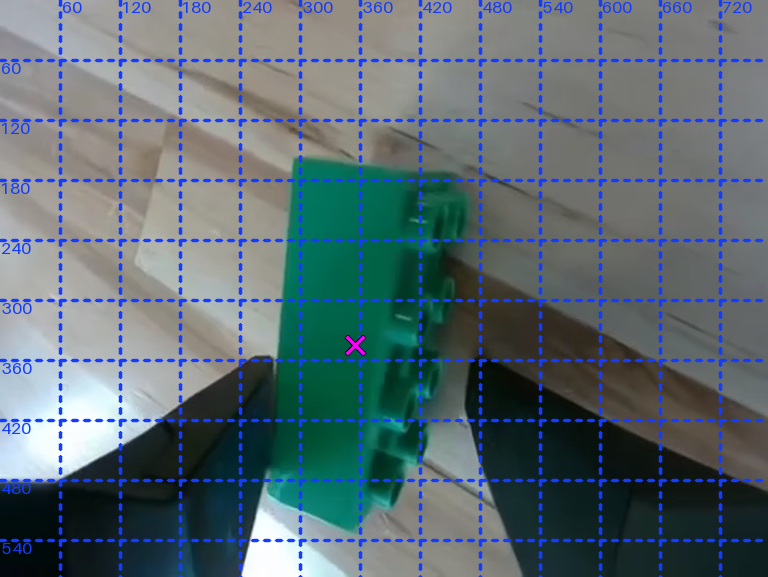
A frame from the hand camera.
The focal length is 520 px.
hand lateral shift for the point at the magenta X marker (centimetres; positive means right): -0.7
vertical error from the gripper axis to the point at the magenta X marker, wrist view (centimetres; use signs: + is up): +2.0
